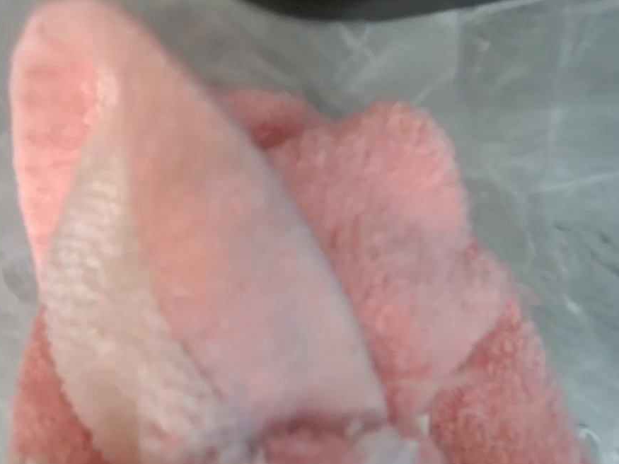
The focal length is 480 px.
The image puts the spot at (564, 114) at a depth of 4 inches.
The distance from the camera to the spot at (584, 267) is 4 inches.
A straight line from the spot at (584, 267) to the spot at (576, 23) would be 2 inches long.
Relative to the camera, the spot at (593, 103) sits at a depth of 4 inches.
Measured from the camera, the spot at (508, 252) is 4 inches away.
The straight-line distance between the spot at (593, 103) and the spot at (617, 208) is 1 inch.
